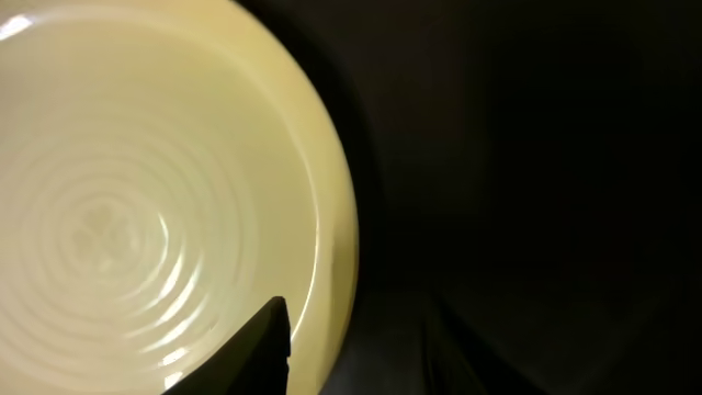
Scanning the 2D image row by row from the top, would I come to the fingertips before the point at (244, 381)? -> Yes.
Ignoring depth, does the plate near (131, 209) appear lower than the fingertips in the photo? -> No.
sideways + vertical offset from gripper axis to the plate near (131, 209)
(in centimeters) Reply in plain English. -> The gripper is lined up with the plate near (131, 209) once it moves 7.8 cm to the left and 1.4 cm up.
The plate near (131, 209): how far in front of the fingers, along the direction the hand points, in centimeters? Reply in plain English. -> Depth-wise, along the approach, the plate near (131, 209) lies in front of the fingers by 4.2 cm.
